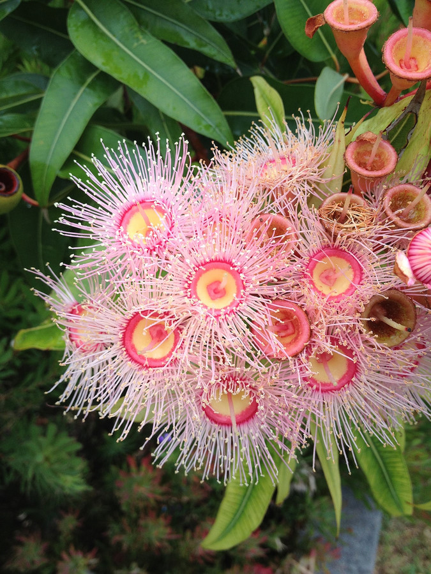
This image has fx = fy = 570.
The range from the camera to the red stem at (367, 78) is 17 centimeters.
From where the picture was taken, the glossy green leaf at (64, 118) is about 22 centimeters away.
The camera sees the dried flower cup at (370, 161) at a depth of 16 centimeters.
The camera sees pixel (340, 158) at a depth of 17 centimeters.
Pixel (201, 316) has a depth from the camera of 17 centimeters.
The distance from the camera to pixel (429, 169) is 17 centimeters.
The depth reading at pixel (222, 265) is 18 centimeters.
